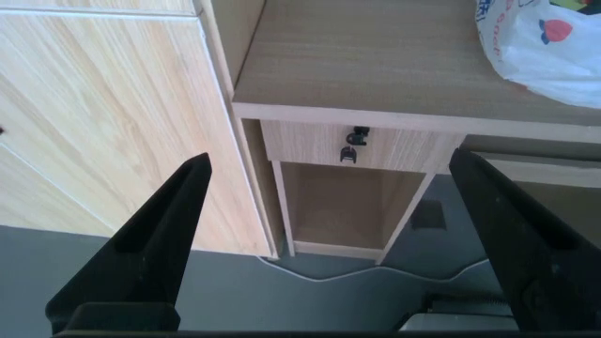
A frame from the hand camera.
Operator: How far does the drawer lock located at 352,145 lie from the point of view of this shot? Tell me briefly.
Robot: Maybe 470 millimeters.
Operator: The point at 91,175 farther than the point at 29,42 by? Answer in a sentence.
Robot: I'd say 265 millimeters.
Operator: What's the depth to the point at 353,153? Tell me briefly.
Robot: Approximately 456 millimeters.
Operator: how much farther is the point at 255,187 compared to the point at 105,281
Tell me briefly.
Robot: Around 550 millimeters deeper.
Operator: Depth to the point at 405,122, please. Answer in a sentence.
Robot: The camera is 400 millimeters from the point at 405,122.
Operator: How far away does the point at 485,69 sit from the point where this was shot? Tell me briefly.
Robot: Approximately 433 millimeters.
Operator: If you measured straight from the drawer lock located at 352,145 to the point at 105,281 with a ruler, what would you get? Tell me briefly.
Robot: 422 millimeters or so.
